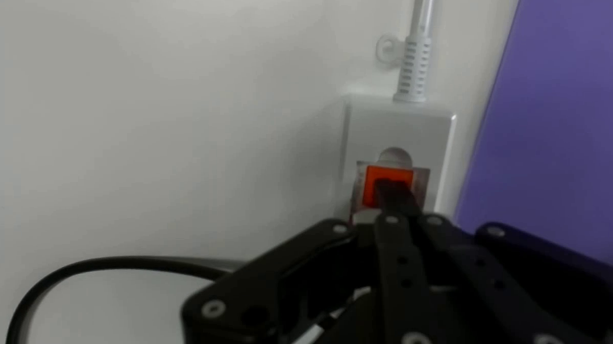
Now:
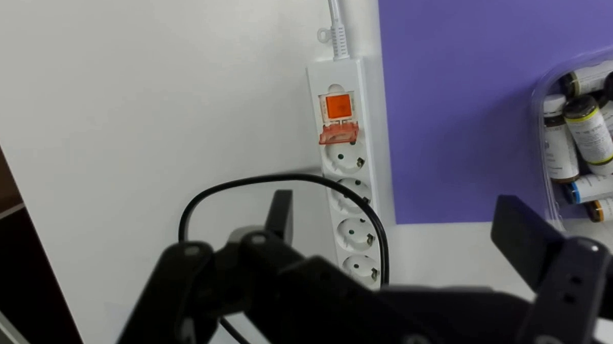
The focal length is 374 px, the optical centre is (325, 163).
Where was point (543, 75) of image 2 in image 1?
out of view
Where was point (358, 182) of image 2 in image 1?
hidden
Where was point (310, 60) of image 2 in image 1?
[342, 86]
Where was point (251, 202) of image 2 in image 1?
[162, 298]
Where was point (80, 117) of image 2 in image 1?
out of view
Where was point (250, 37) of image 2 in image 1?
[245, 11]
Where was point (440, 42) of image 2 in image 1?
[578, 120]
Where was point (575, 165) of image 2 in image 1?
out of view
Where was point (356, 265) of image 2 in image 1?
out of view
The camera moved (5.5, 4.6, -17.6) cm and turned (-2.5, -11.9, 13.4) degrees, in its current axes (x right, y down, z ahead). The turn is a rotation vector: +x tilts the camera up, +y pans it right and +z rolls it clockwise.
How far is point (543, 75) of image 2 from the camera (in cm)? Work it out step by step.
In image 1: out of view, so can't triangulate
Depth ≈ 33.3 cm
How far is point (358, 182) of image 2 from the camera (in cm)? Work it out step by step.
In image 1: hidden, so can't triangulate
Depth ≈ 37.6 cm
